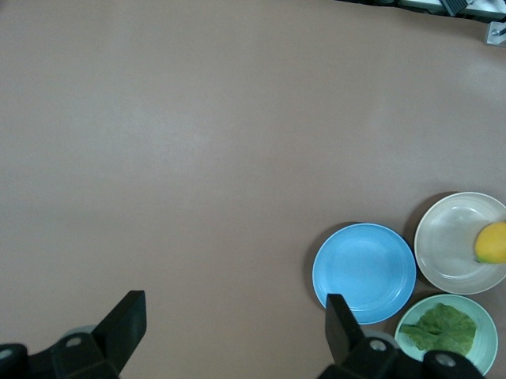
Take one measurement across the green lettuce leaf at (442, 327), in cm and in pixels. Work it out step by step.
Actual span ≈ 10.9 cm
Edge pixels: (414, 324), (474, 332)
Apparent span = √((474 - 414)² + (332 - 324)²) = 61 px
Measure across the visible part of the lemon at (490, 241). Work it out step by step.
Actual span ≈ 6.9 cm
Edge pixels: (490, 224), (490, 262)
Apparent span = 262 - 224 = 38 px
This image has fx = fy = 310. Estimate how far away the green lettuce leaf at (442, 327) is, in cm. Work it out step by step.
Distance = focal length · actual span / apparent span = 310 · 10.9 / 61 = 55.4 cm
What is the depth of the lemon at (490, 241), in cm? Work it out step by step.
Distance = focal length · actual span / apparent span = 310 · 6.9 / 38 = 56.3 cm
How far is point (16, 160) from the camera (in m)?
0.597
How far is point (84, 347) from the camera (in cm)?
10.6
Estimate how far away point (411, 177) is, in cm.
59.0
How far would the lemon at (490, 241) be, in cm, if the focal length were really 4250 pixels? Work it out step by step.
Distance = focal length · actual span / apparent span = 4250 · 6.9 / 38 = 771.7 cm
